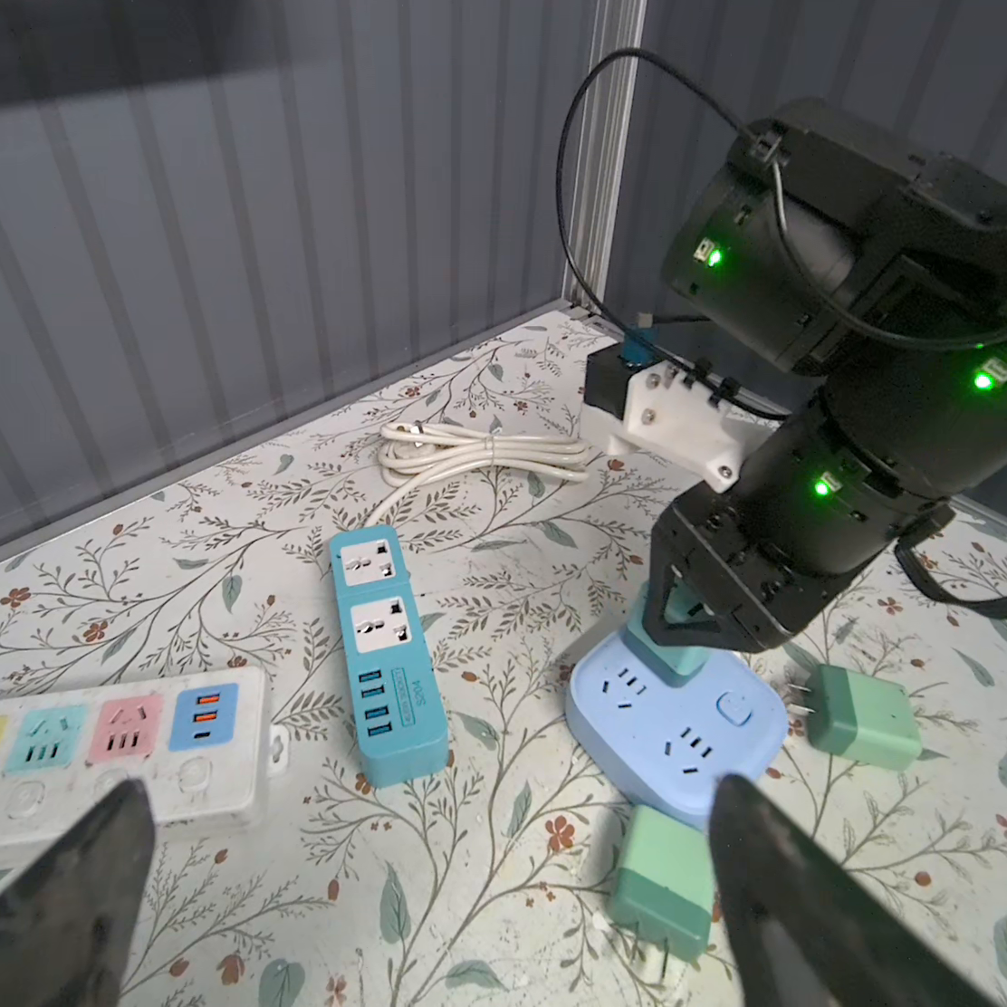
For my lab report, what is the width of the blue power strip at (395, 695)? Tell me briefly.
Looks like 4.8 centimeters.
what length is the blue power strip at (395, 695)
Answer in a sentence.
It comes to about 15.8 centimeters.
